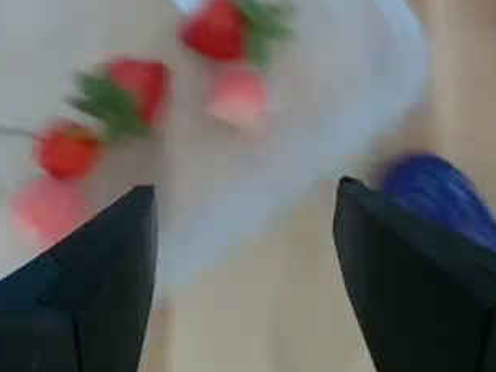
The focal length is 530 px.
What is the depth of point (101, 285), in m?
0.067
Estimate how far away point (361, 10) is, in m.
0.260
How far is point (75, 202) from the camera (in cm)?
22.6
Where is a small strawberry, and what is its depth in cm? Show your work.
Pixel: (238, 106)
Edge pixels: (210, 91), (269, 104)
Apparent size = sqrt((269 - 210)^2 + (104 - 91)^2) = 60 px
True size: about 2.6 cm
Depth = focal length * true size / apparent size = 530 * 2.6 / 60 = 23.0 cm
